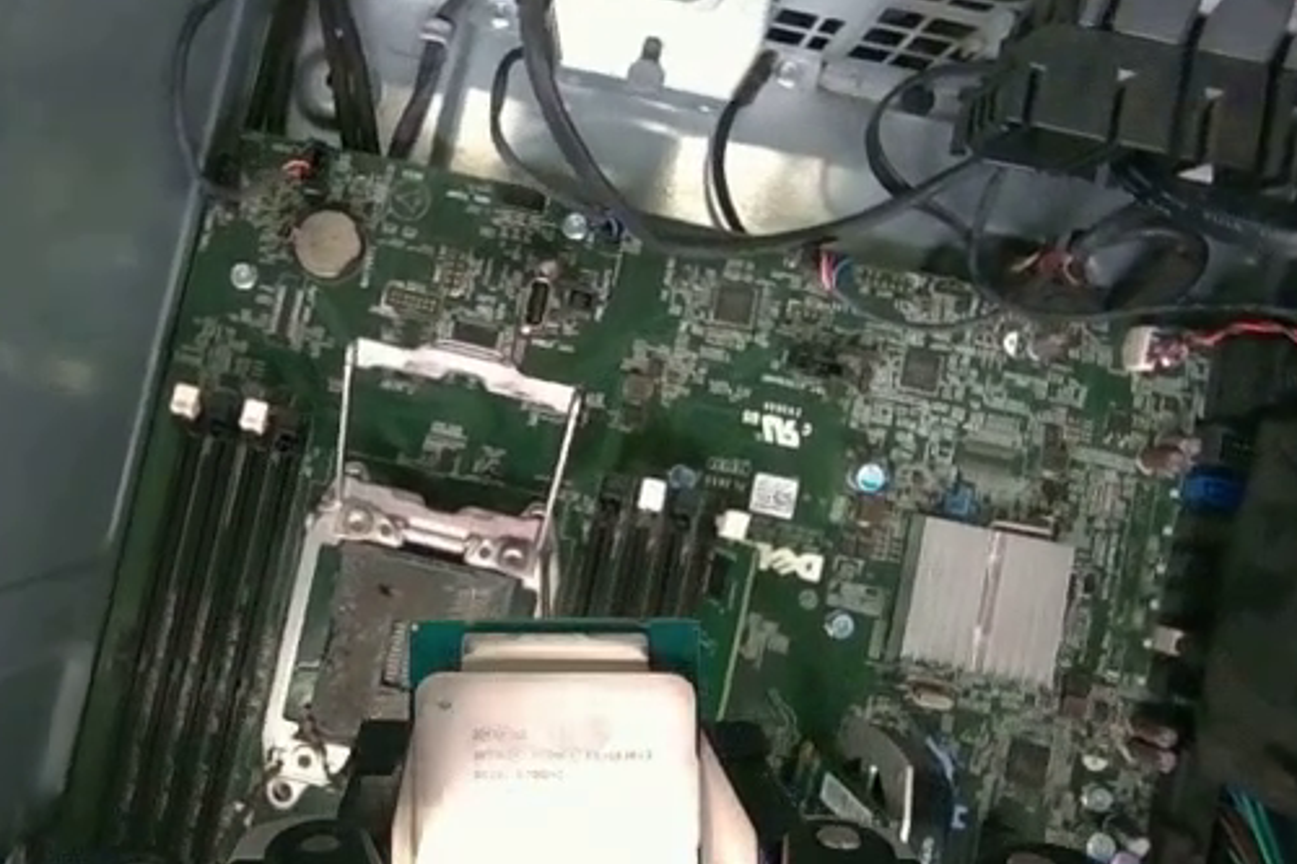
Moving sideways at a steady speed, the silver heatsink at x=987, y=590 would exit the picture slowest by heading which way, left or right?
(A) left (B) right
(A)
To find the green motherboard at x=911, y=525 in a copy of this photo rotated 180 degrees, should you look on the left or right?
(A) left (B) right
(A)
